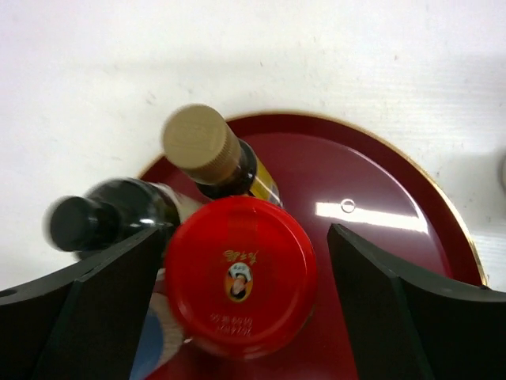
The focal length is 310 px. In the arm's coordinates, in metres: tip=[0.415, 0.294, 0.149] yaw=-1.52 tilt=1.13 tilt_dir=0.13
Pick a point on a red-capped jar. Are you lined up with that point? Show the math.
Red-capped jar: at (238, 289)
Going straight down, the gripper lands at: (244, 233)
Gap right in the image ~ 0.001 m
Gap up in the image ~ -0.025 m
Image right, in the arm's axes = (cos(yaw), sin(yaw)) = (cos(-1.52), sin(-1.52)) = (0.051, -0.999)
Image up, in the arm's axes = (-sin(yaw), cos(yaw)) = (0.999, 0.051)
Move = gap right * image right + gap up * image up = 0.001 * (0.051, -0.999) + (-0.025) * (0.999, 0.051) = (-0.025, -0.002) m
Target = tip + move = (0.415, 0.294) + (-0.025, -0.002) = (0.390, 0.292) m
Distance to move = sqrt((-0.025)**2 + (-0.002)**2) = 0.025 m
Lined up (within 0.02 m)? 0.025 >= 0.02, so no
